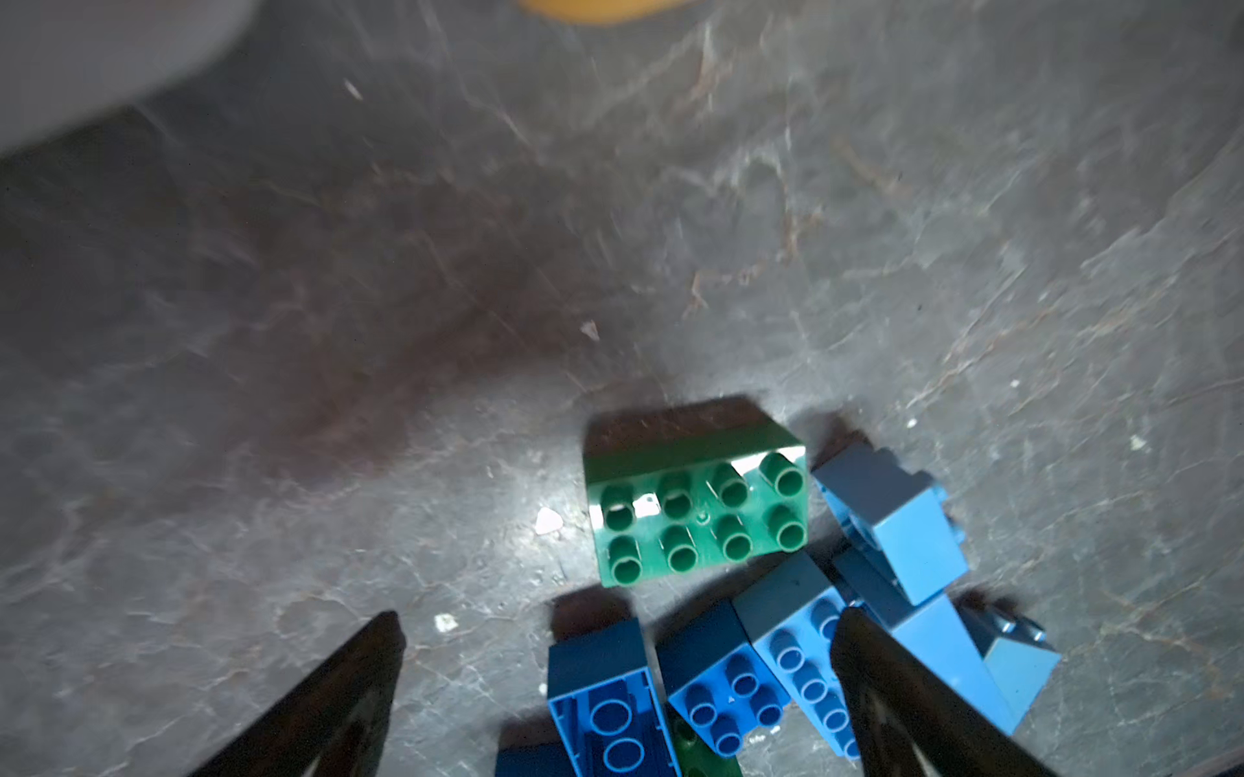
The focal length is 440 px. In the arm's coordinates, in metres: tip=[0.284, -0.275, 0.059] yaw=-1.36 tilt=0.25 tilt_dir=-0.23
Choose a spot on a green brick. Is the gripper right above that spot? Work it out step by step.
Green brick: pixel (697, 503)
Going straight down, the gripper lands at: (601, 549)
Offset right in the image ≈ 0.027 m
Offset up in the image ≈ 0.012 m
Image right, in the arm's axes = (cos(yaw), sin(yaw)) = (cos(-1.36), sin(-1.36)) = (0.209, -0.978)
Image up, in the arm's axes = (-sin(yaw), cos(yaw)) = (0.978, 0.209)
Move = offset right · image right + offset up · image up = 0.027 · (0.209, -0.978) + 0.012 · (0.978, 0.209) = (0.017, -0.024) m
New position = tip + move = (0.284, -0.275) + (0.017, -0.024) = (0.301, -0.299) m
Length of the move = √(0.017² + (-0.024)²) = 0.029 m
Lined up (within 0.02 m)? 0.029 ≥ 0.02, so no
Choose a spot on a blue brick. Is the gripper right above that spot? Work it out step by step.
Blue brick: pixel (602, 691)
Going straight down, the gripper lands at: (601, 549)
Offset right in the image ≈ 0.001 m
Offset up in the image ≈ -0.048 m
Image right, in the arm's axes = (cos(yaw), sin(yaw)) = (cos(-1.36), sin(-1.36)) = (0.209, -0.978)
Image up, in the arm's axes = (-sin(yaw), cos(yaw)) = (0.978, 0.209)
Move = offset right · image right + offset up · image up = 0.001 · (0.209, -0.978) + (-0.048) · (0.978, 0.209) = (-0.047, -0.011) m
New position = tip + move = (0.284, -0.275) + (-0.047, -0.011) = (0.237, -0.286) m
Length of the move = √((-0.047)² + (-0.011)²) = 0.048 m
Lined up (within 0.02 m)? 0.048 ≥ 0.02, so no
